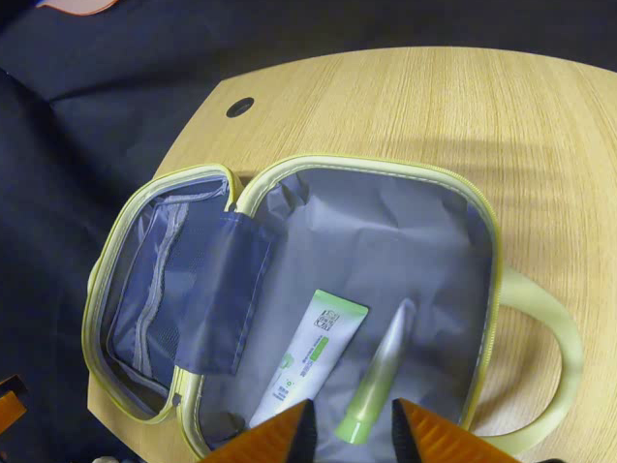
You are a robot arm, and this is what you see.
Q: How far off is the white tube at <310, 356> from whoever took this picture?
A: approximately 234 mm
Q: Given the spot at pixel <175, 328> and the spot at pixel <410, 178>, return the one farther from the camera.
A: the spot at pixel <175, 328>
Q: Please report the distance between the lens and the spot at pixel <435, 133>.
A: approximately 320 mm
